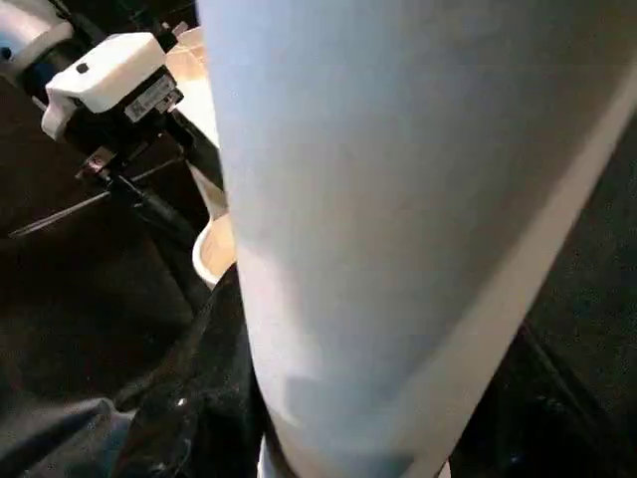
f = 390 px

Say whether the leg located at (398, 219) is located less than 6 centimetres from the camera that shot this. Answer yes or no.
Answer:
Yes.
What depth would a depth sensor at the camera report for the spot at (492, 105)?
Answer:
3.8 centimetres.
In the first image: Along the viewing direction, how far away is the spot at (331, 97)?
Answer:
4.0 centimetres.
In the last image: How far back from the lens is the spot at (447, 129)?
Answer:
3.9 centimetres.
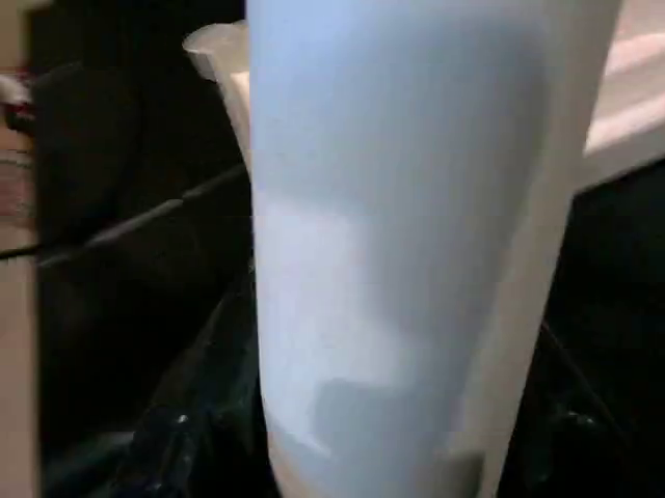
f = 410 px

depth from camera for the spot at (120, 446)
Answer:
19.3 centimetres.
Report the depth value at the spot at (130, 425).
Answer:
19.9 centimetres.
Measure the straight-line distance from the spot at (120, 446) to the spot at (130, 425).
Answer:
1.0 centimetres.
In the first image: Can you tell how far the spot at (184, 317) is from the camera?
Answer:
20.5 centimetres.
